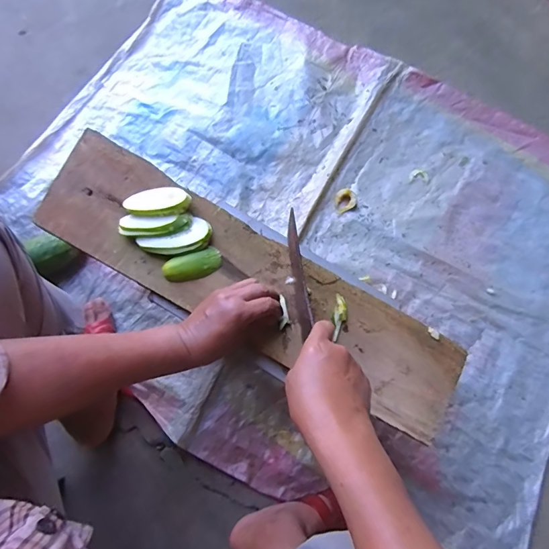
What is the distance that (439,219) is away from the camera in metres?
0.808

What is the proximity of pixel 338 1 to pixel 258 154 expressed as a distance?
47.6 cm

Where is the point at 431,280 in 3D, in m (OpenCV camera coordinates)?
(0.306, 0.011, 0.776)

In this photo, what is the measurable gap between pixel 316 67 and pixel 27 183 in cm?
66.1

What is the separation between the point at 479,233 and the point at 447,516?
1.707ft

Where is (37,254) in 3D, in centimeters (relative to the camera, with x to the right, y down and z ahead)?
(-40.9, -3.4, 68.9)

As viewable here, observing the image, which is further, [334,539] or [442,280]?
[442,280]

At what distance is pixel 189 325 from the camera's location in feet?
1.544

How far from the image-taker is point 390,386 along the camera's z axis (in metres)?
0.512

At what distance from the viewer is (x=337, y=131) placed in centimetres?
86.4

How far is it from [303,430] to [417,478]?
0.434 metres

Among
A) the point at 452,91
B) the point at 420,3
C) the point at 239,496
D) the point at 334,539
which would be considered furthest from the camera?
the point at 420,3

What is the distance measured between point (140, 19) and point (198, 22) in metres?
0.134

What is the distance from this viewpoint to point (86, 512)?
64.9 centimetres

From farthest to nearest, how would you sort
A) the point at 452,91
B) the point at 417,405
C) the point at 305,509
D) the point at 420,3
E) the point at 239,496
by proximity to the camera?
1. the point at 420,3
2. the point at 452,91
3. the point at 239,496
4. the point at 305,509
5. the point at 417,405

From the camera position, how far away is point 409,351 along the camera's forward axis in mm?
526

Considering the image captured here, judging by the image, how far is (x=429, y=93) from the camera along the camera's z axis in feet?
2.934

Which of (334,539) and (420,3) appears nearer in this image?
(334,539)

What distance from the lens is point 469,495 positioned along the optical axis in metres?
0.666

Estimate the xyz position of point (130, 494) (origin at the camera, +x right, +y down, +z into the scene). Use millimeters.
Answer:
(-239, 365, 662)

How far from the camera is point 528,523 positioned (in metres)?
0.650

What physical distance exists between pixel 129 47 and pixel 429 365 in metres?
0.913

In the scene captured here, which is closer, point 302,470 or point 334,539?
point 334,539
